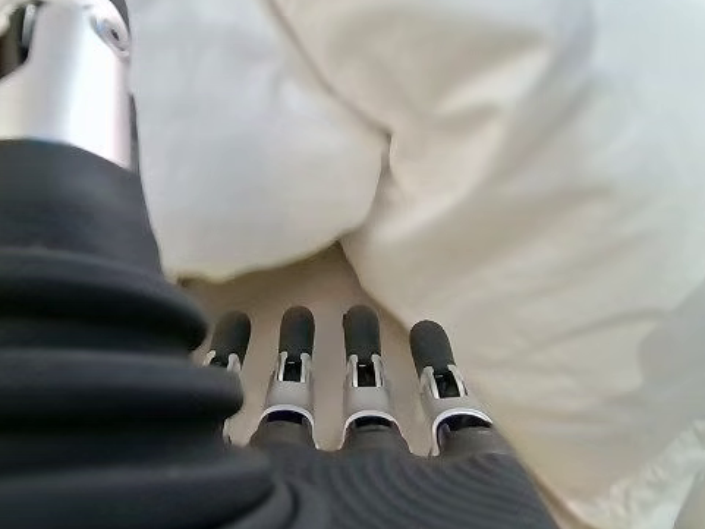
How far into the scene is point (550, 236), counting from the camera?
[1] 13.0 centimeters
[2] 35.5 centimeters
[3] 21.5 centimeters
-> 3
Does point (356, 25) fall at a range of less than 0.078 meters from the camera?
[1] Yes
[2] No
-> 2
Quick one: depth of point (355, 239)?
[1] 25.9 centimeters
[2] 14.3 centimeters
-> 1
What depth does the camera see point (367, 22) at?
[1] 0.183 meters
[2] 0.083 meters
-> 1
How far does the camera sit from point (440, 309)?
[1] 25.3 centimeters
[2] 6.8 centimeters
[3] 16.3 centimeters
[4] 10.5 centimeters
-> 1
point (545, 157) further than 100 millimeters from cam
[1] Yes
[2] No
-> 1
